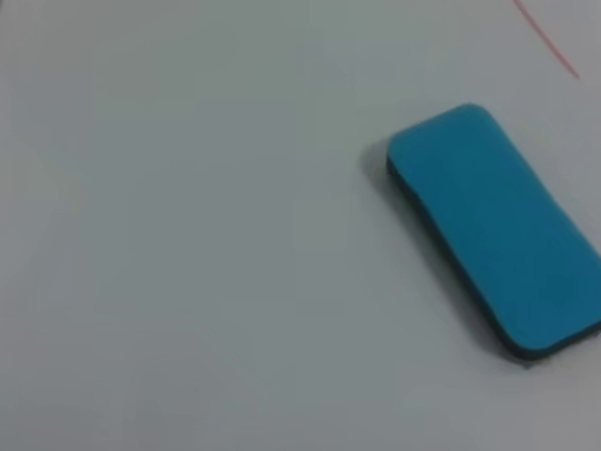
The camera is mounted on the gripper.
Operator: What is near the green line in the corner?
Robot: The line is red, not green.
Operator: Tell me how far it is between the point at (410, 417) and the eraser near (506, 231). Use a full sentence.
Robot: Measured point to point, the point at (410, 417) and the eraser near (506, 231) are 79 millimetres apart.
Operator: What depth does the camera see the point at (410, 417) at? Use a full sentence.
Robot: The camera's distance to the point at (410, 417) comes out to 360 millimetres.
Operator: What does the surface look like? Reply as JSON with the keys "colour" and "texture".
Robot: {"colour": "pale grey", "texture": "smooth"}
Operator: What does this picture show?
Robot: A blue and black block that looks like a whiteboard eraser sits at the right on a plain, pale grey surface, with a thin red line above it.
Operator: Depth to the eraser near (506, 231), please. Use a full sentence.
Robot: The estimated depth of the eraser near (506, 231) from the camera is 371 millimetres.
